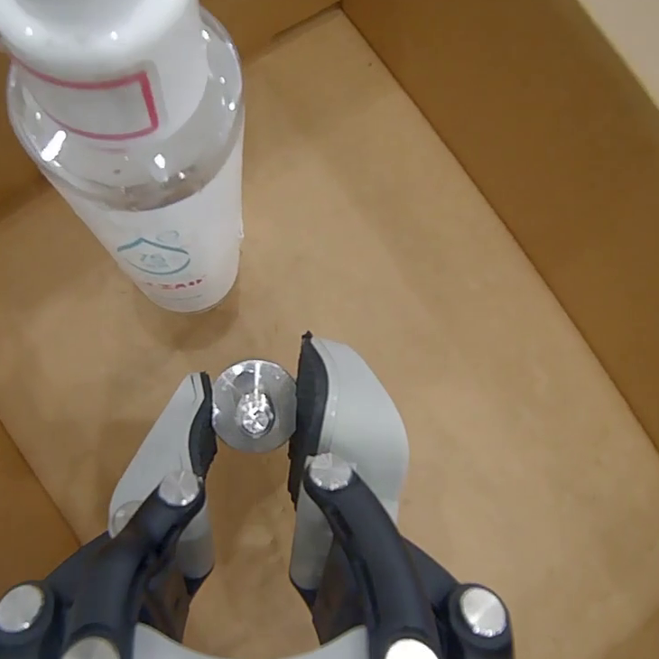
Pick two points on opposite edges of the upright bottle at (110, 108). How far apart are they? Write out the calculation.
Real size ≈ 3.9 cm
Endpoints: (12, 129), (243, 80)
Size in the image = √((243 - 12)² + (129 - 80)²) = 236 px
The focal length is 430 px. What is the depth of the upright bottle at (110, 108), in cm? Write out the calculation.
Distance = focal length × real size / size in the image = 430 × 3.9 / 236 = 7.1 cm
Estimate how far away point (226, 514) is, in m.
0.15
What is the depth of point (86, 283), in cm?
15.9
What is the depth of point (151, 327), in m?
0.16
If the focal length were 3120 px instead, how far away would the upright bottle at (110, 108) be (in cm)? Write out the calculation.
Distance = focal length × real size / size in the image = 3120 × 3.9 / 236 = 51.6 cm
